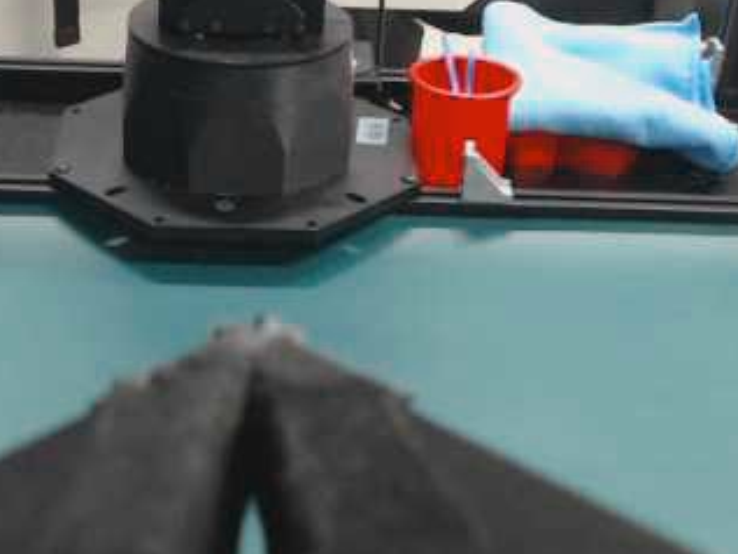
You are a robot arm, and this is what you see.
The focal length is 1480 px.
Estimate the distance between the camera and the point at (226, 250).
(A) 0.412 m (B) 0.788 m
B

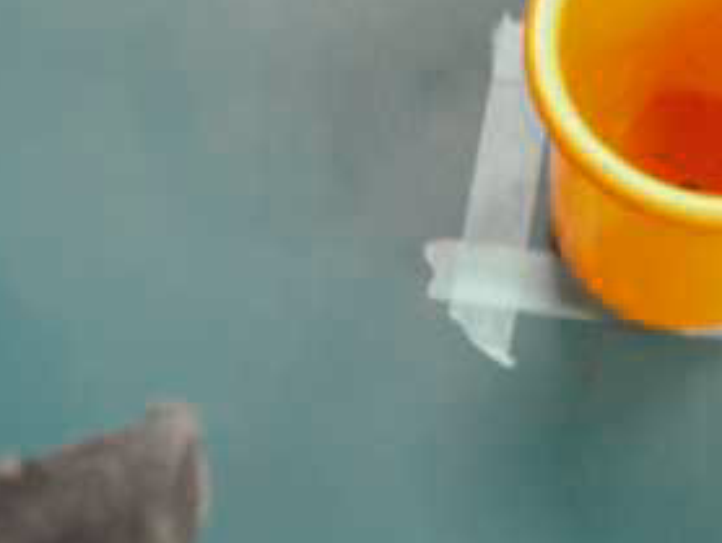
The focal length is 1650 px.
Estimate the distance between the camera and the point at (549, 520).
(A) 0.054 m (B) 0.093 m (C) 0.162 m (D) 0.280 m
D

